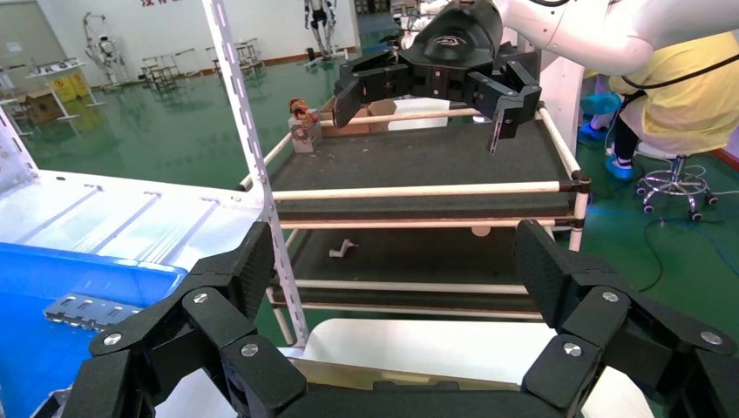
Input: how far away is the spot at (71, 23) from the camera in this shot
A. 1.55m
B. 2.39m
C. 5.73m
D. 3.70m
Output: C. 5.73m
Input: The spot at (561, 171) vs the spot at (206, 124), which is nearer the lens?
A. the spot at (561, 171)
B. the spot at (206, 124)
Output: A. the spot at (561, 171)
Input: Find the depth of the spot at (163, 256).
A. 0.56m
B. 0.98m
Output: A. 0.56m
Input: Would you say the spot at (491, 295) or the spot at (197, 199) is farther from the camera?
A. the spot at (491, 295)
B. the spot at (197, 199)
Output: A. the spot at (491, 295)
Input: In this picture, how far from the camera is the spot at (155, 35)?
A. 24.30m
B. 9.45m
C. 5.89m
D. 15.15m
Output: C. 5.89m
